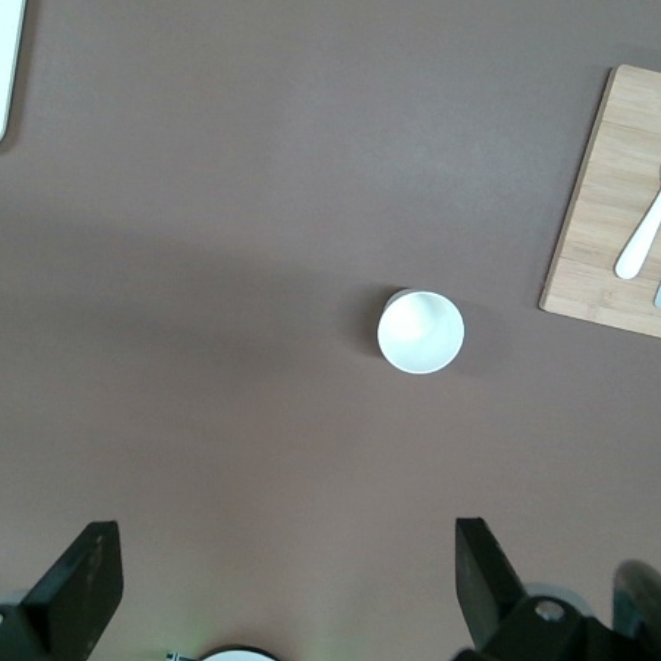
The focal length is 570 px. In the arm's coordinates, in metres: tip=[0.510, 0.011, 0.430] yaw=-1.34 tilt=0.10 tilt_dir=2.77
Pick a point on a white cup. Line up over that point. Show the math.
White cup: pixel (420, 329)
Going straight down, the gripper lands at: (334, 295)
Gap right in the picture ≈ 0.089 m
Gap up in the picture ≈ -0.034 m
Picture right, in the arm's axes = (cos(yaw), sin(yaw)) = (cos(-1.34), sin(-1.34)) = (0.229, -0.973)
Picture up, in the arm's axes = (-sin(yaw), cos(yaw)) = (0.973, 0.229)
Move = gap right × picture right + gap up × picture up = 0.089 × (0.229, -0.973) + (-0.034) × (0.973, 0.229) = (-0.013, -0.094) m
New position = tip + move = (0.510, 0.011) + (-0.013, -0.094) = (0.497, -0.083) m
Distance to move = √((-0.013)² + (-0.094)²) = 0.095 m
Lined up before moving (within 0.02 m)? 0.095 ≥ 0.02, so no
